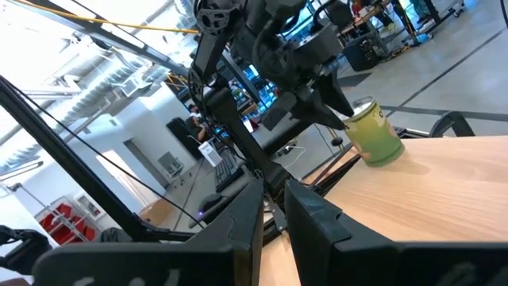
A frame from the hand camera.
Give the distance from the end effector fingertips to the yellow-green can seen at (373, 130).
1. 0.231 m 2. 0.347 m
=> 2
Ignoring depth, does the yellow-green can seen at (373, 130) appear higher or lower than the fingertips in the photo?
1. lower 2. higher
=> 2
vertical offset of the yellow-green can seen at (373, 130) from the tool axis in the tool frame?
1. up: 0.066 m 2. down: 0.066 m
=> 2
